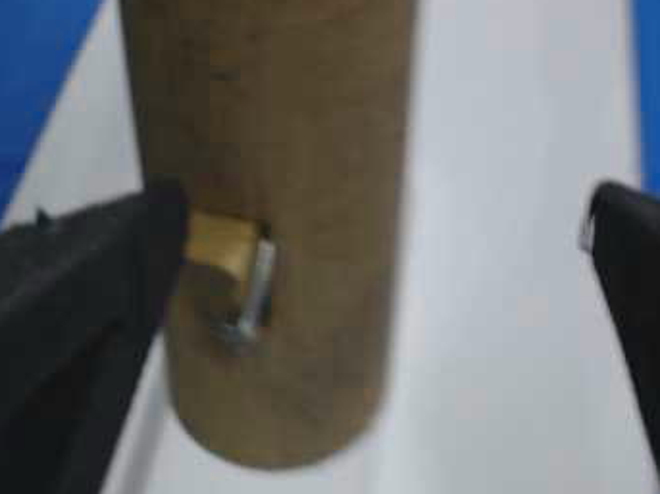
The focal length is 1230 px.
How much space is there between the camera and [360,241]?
0.188 metres

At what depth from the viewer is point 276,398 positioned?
0.207 metres

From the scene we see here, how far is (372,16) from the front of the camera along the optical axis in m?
0.156

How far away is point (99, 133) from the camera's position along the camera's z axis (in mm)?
484

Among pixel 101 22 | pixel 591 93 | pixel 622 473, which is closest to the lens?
pixel 622 473

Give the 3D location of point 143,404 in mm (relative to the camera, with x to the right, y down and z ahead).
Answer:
(-58, 49, 390)

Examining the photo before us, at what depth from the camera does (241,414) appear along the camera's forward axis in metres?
0.211

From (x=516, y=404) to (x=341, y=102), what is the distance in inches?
9.25

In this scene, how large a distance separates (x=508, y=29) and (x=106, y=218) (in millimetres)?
387

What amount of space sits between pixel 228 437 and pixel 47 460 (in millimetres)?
84

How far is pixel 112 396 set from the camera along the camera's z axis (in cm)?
14.4

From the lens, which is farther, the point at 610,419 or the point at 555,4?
the point at 555,4

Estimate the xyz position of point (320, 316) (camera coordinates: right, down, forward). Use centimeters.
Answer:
(-0.1, 1.1, 19.4)

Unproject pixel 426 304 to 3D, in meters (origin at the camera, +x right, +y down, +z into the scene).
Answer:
(0.032, 0.019, 0.412)

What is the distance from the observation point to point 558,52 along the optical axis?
49.6 centimetres

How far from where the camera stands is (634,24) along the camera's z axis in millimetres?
507

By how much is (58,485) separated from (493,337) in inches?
11.05

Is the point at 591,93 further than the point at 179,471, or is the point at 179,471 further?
the point at 591,93

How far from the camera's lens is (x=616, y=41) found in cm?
49.8

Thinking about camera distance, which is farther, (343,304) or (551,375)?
(551,375)

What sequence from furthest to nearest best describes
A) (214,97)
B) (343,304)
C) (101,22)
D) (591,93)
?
(101,22) > (591,93) > (343,304) > (214,97)

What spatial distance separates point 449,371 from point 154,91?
240mm

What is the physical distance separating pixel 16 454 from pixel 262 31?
0.058 m
